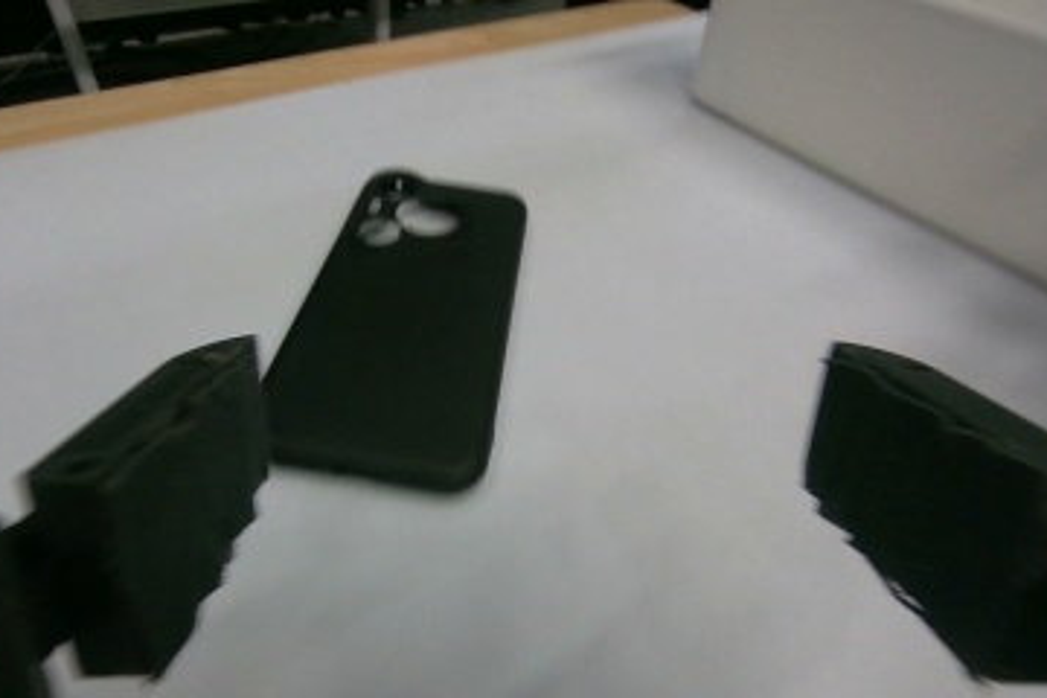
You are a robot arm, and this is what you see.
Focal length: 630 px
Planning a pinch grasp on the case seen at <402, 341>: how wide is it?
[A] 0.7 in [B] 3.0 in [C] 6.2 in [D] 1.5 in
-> B
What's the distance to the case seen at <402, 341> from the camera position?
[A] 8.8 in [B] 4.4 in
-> A
